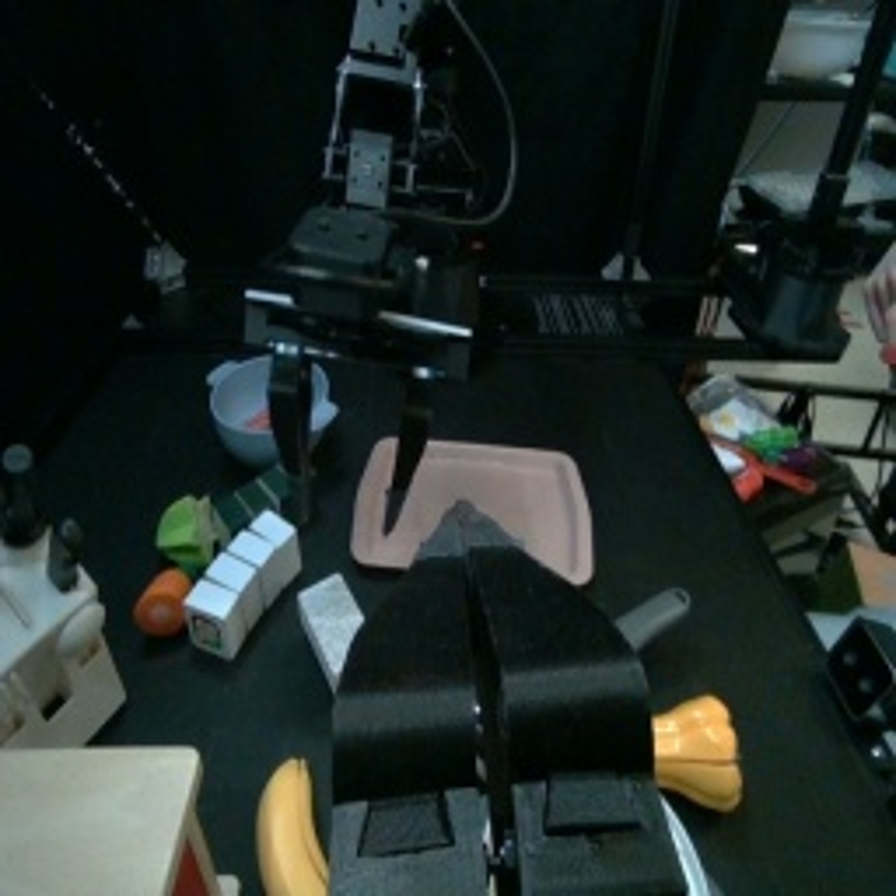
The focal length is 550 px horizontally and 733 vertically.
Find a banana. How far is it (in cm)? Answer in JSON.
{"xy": [292, 855], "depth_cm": 29.8}
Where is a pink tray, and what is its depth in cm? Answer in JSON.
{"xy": [537, 498], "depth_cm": 53.5}
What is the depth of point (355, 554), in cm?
47.1
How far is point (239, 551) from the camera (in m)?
0.42
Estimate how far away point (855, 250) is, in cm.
72.8
